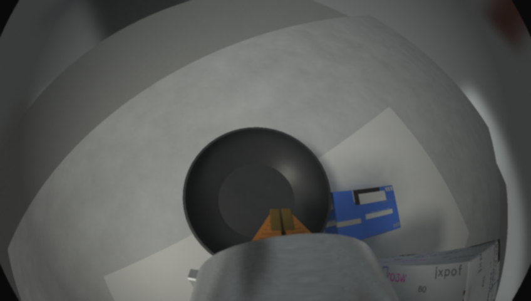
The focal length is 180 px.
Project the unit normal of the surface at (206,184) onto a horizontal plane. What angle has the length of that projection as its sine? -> 40 deg
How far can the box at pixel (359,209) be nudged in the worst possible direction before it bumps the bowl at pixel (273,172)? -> 0.8 cm
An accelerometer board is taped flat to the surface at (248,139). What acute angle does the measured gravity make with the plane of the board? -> 35 deg
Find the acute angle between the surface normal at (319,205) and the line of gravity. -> 54 deg
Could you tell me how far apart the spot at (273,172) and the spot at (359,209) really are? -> 9.9 cm
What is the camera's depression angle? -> 62 deg
